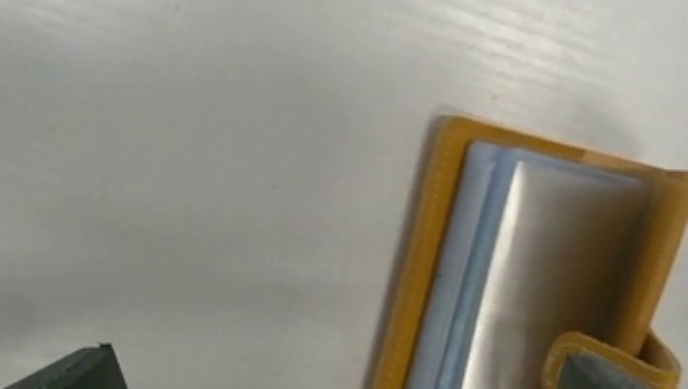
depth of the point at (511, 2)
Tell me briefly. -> Roughly 24.2 cm.
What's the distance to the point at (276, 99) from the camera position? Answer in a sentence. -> It's 21.6 cm away.
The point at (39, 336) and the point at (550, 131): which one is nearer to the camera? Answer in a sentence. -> I'd say the point at (39, 336).
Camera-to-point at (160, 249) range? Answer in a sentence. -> I'd estimate 21.0 cm.
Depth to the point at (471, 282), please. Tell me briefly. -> Maybe 23.8 cm.
